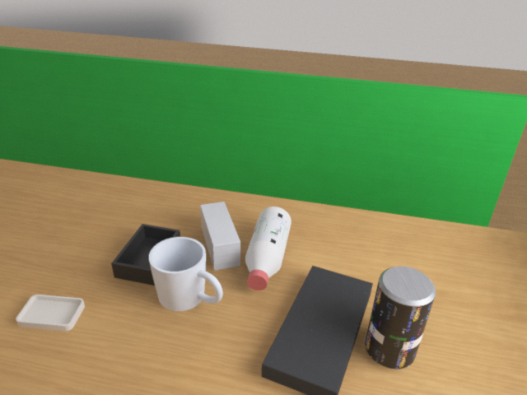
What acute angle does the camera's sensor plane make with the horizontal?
57 degrees.
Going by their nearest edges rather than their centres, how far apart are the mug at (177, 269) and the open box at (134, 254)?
1.0 cm.
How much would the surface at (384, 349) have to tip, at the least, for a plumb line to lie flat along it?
0 degrees.
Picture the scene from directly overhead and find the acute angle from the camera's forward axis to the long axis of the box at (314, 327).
22 degrees.
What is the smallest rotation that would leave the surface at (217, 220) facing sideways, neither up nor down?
90 degrees.
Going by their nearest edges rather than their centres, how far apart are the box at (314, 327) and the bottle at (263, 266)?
4.4 cm.
